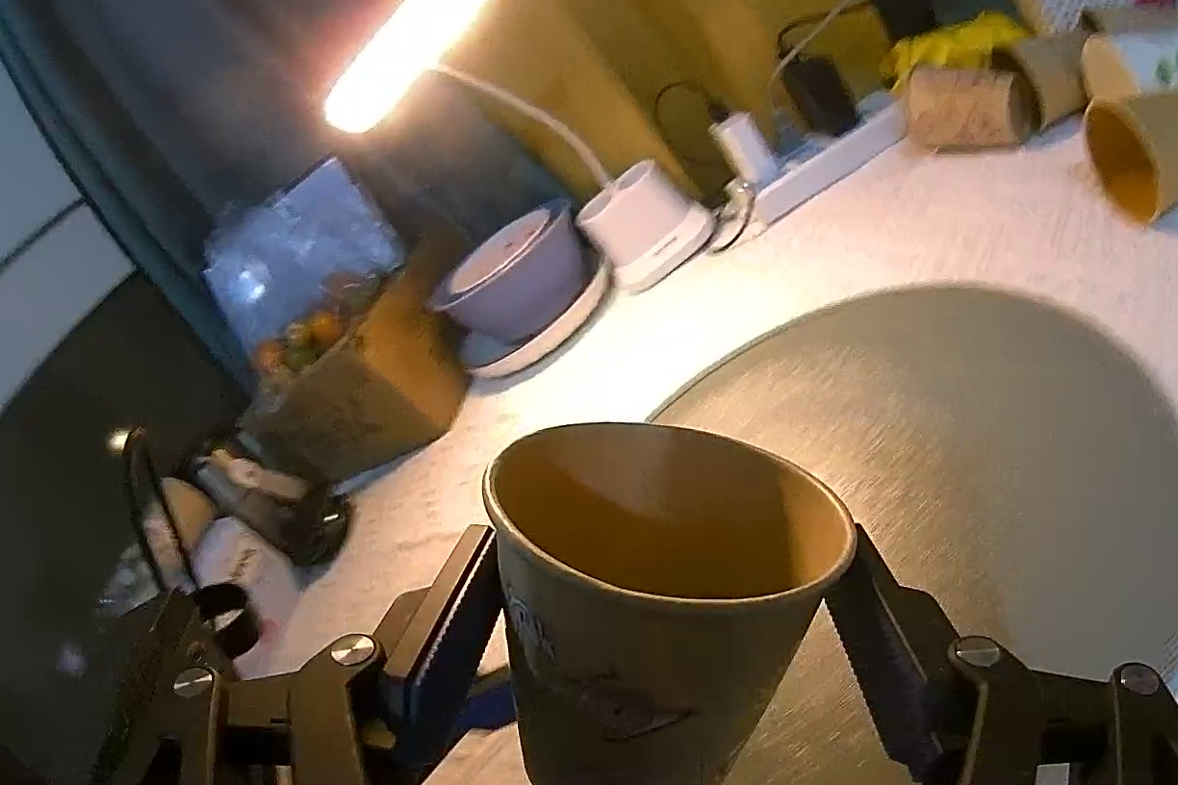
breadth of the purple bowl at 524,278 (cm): 13.8
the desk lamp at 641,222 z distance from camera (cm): 54.5
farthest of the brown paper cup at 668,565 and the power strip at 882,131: power strip
